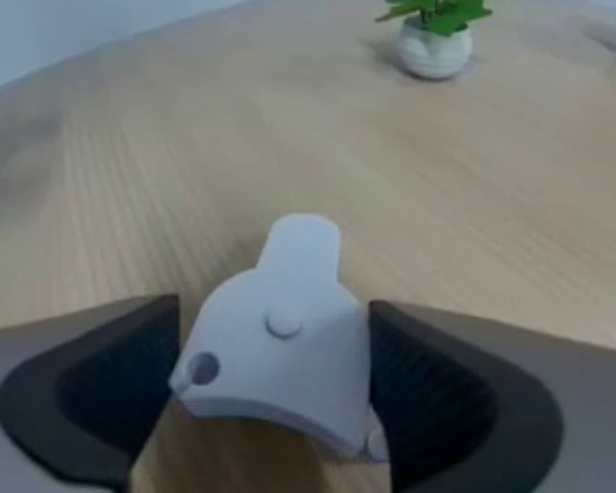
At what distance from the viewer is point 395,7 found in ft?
0.662

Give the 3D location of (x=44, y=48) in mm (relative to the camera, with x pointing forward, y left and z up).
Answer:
(496, 605, 405)

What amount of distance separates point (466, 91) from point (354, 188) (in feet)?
0.472

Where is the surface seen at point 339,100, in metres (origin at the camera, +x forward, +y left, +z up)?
(0.231, -0.026, 0.110)

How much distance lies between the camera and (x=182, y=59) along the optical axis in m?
0.302

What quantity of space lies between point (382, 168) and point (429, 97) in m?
0.093

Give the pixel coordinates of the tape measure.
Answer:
(281,347)

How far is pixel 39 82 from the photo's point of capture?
0.304 m

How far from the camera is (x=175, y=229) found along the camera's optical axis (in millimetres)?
166

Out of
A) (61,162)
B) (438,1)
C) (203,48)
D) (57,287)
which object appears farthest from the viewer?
(203,48)

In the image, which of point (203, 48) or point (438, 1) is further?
point (203, 48)

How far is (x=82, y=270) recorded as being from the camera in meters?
0.152

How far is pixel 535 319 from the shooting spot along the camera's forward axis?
13.1 centimetres

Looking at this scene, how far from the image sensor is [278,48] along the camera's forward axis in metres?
0.298

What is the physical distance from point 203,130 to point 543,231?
22.1cm

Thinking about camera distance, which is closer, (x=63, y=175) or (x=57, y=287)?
(x=57, y=287)

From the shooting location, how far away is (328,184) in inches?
7.14

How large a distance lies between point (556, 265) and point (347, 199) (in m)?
0.109
